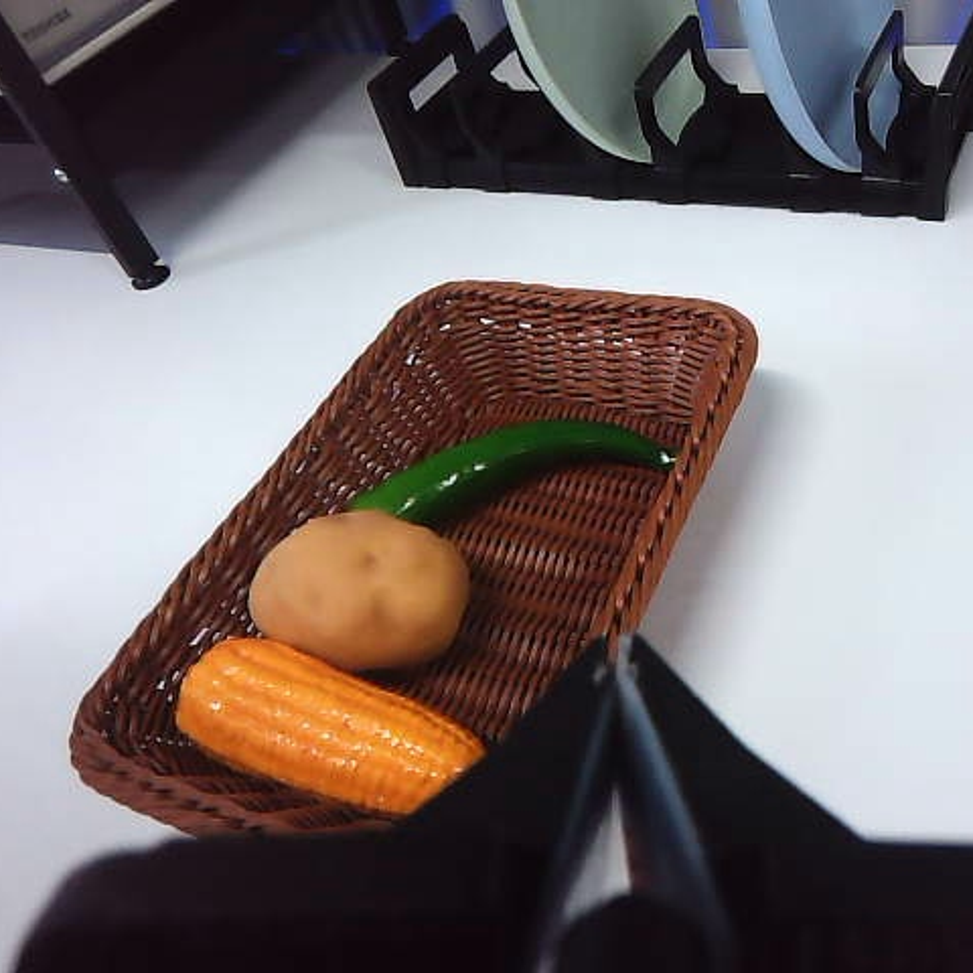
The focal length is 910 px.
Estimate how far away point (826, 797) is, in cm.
33.4
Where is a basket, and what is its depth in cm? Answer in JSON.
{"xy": [568, 552], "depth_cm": 41.5}
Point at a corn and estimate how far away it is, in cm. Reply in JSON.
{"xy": [270, 710], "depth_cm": 32.7}
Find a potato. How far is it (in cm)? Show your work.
Location: (365, 588)
Edge pixels: (265, 556), (458, 624)
Size in the image = sqrt((458 - 265)^2 + (624 - 556)^2) = 205 px
Physical size: about 8.0 cm
Depth = focal length * physical size / size in the image = 910 * 8.0 / 205 = 35.5 cm
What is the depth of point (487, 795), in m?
0.085
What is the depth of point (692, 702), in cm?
10.5
